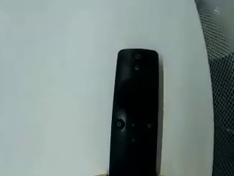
the white table at <38, 80> range from camera (cm)	16.2
the long black remote control at <133, 131> z distance from camera (cm)	10.8
the spot at <121, 155> distance to camera (cm)	10.4
estimated depth of the spot at <194, 93> (cm)	13.0
less depth (the spot at <195, 62> vs the spot at <203, 172>)	spot at <203, 172>
camera-to-spot at <96, 137> distance (cm)	13.4
est. distance the white table at <38, 80> to the long black remote control at <133, 131> (cm)	12.3
depth reading for the spot at <52, 57> (cm)	16.7
